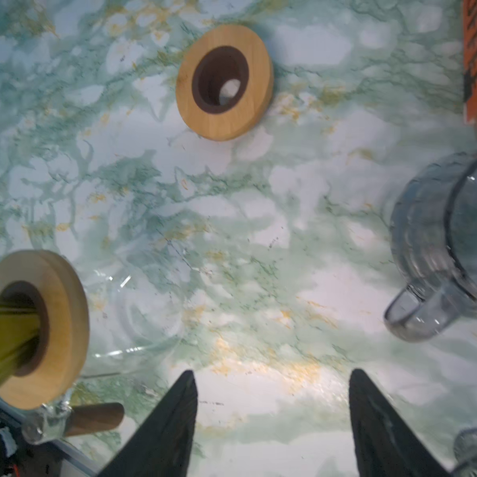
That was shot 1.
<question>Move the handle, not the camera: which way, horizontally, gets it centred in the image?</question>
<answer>right</answer>
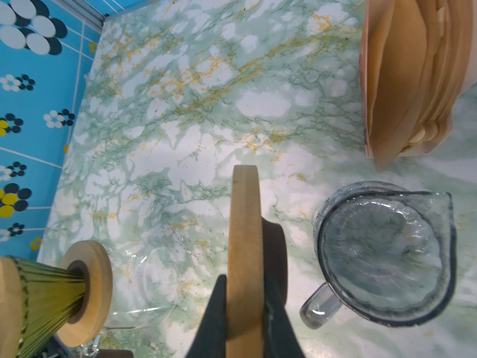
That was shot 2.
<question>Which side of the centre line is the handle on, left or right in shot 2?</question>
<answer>right</answer>
